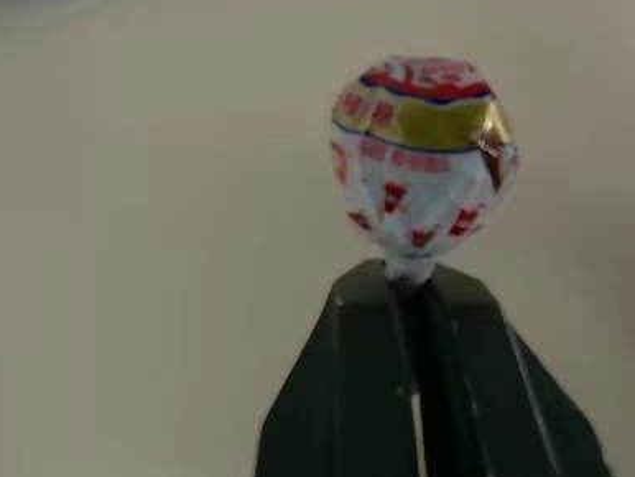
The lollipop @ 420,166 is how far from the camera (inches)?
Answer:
3.2
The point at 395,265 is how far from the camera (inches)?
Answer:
3.5
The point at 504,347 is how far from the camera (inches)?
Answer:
2.8
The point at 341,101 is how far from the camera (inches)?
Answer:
3.7
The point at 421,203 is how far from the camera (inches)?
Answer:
3.2
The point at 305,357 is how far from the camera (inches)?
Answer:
2.9
